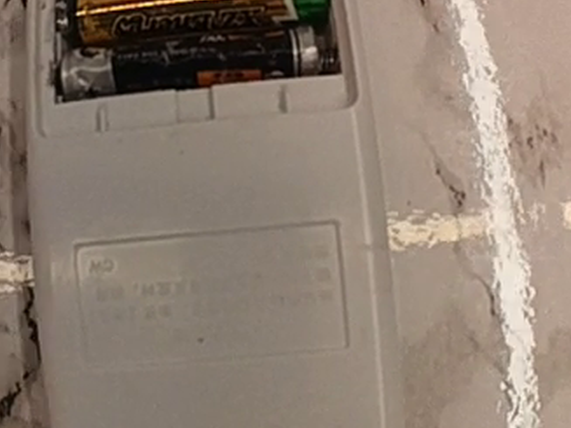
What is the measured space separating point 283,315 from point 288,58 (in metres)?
0.039

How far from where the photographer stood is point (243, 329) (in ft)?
0.264

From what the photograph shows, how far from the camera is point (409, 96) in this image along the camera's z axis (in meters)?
0.105

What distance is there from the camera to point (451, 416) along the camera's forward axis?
10.0cm

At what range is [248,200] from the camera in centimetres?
8.3

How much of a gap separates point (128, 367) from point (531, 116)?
0.085 metres

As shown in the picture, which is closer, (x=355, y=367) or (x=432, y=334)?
(x=355, y=367)

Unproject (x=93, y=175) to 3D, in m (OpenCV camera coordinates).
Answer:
(-0.028, -0.006, 0.082)

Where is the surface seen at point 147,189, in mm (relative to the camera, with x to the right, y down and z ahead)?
(-20, -3, 82)

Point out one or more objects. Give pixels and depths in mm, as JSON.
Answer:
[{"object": "white remote control", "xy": [213, 372], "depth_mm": 79}]

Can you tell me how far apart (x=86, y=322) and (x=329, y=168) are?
0.134 feet

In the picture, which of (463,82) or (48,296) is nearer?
(48,296)

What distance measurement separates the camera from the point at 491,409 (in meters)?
0.100

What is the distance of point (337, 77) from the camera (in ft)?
0.284

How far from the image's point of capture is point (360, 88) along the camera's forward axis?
87 mm

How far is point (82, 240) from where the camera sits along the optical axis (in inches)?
3.17
